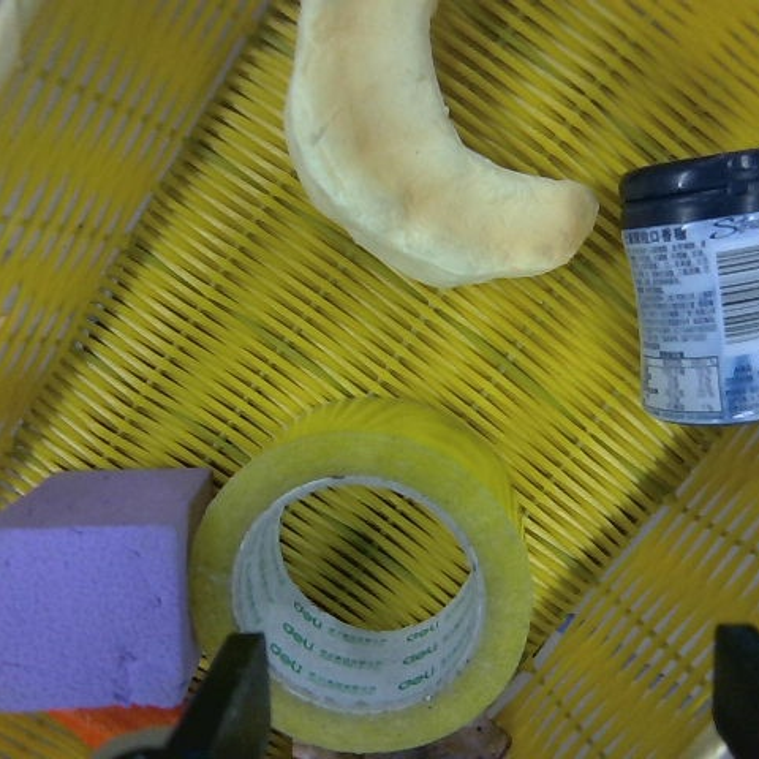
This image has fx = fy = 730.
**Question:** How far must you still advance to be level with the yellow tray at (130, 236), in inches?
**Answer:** 4.4 inches

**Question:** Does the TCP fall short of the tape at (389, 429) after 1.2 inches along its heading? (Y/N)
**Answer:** Y

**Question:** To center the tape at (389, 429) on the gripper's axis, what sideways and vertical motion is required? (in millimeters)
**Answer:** 26 millimeters to the left, 35 millimeters up

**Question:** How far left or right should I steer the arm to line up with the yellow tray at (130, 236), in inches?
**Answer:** 4.8 inches to the left

